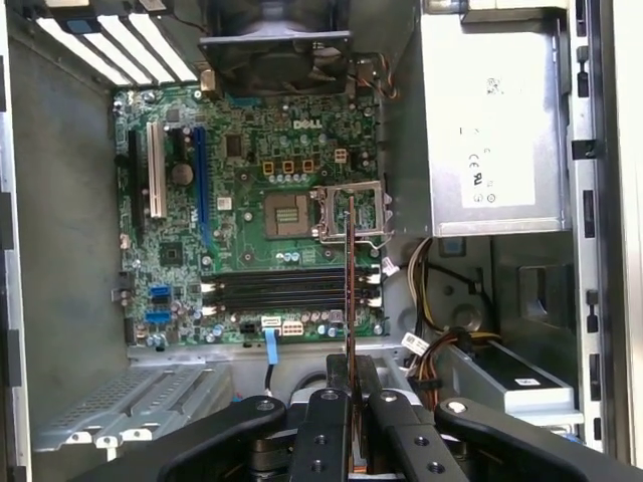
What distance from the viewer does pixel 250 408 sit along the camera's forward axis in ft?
0.356

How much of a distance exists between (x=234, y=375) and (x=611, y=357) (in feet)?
1.003

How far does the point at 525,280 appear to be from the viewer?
23.4 centimetres

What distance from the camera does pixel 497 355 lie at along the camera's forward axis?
29.7cm

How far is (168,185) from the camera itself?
0.370 m

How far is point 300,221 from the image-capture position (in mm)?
369

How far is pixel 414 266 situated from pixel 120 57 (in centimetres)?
30.3

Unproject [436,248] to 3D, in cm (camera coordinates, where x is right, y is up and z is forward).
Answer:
(10.9, -0.3, 38.0)

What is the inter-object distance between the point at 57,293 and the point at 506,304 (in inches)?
14.22

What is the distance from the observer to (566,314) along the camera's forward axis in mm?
229

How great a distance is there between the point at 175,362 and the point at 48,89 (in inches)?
9.94

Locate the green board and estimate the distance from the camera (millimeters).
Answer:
(250,182), 370 millimeters

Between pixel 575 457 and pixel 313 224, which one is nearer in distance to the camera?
pixel 575 457

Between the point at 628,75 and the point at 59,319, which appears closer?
the point at 628,75

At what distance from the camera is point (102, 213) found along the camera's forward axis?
0.350 m

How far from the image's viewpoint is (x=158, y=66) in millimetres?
332

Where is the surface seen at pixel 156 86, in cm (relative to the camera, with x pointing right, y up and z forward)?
(-15.6, 14.9, 37.1)

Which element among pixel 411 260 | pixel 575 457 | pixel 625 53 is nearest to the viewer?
pixel 575 457
